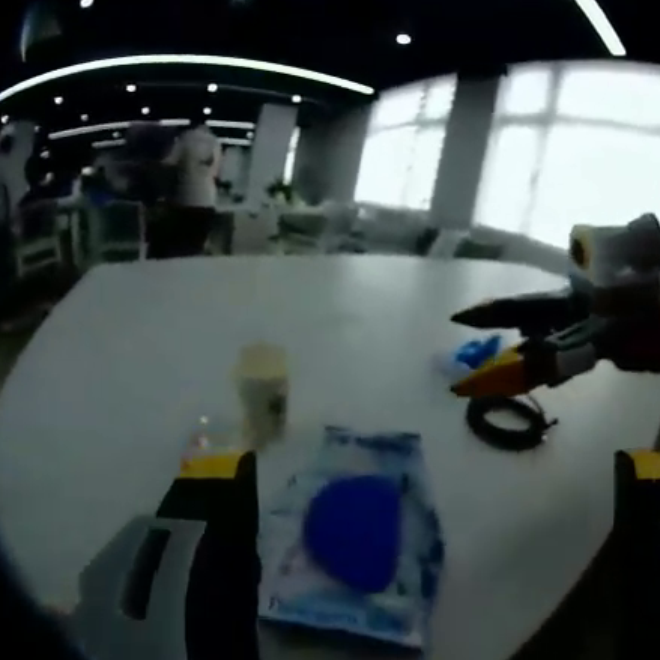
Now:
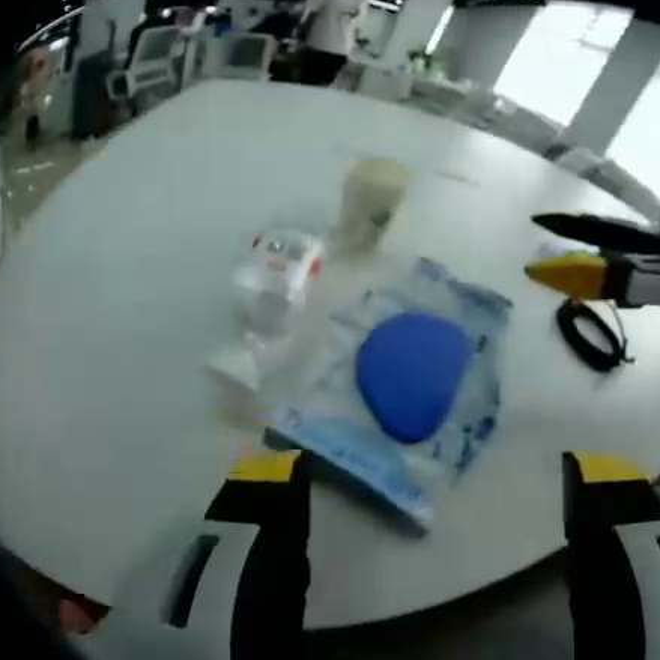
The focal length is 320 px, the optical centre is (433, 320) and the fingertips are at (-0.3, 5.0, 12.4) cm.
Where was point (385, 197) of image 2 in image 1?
[274, 385]
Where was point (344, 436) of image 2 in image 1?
[320, 602]
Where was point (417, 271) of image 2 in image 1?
[326, 441]
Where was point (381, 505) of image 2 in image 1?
[373, 645]
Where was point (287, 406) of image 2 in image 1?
[266, 596]
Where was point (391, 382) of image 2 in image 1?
[342, 546]
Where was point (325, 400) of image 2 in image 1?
[293, 581]
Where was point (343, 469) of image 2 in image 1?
[329, 628]
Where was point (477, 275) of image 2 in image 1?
[382, 417]
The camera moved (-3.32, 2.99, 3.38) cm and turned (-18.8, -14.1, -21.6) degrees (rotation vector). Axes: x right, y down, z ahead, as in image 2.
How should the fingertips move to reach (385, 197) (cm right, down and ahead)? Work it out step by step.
Same point in image 1: (274, 385)
Lens distortion: too large to triangulate
Depth ≈ 25.9 cm
Right of the camera ≈ -4.1 cm
Down from the camera ≈ -10.6 cm
Offset = (right, down, depth) - fingertips = (-4.1, -10.6, 25.9) - (-0.3, 5.0, 12.4) = (-3.8, -15.6, 13.5) cm
Would the fingertips close on that exact spot? no
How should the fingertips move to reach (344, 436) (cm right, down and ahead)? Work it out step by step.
Same point in image 1: (320, 602)
Lens distortion: too large to triangulate
Depth ≈ 16.4 cm
Right of the camera ≈ -4.9 cm
Down from the camera ≈ 6.4 cm
Offset = (right, down, depth) - fingertips = (-4.9, 6.4, 16.4) - (-0.3, 5.0, 12.4) = (-4.6, 1.4, 4.0) cm
Would the fingertips close on that exact spot? no
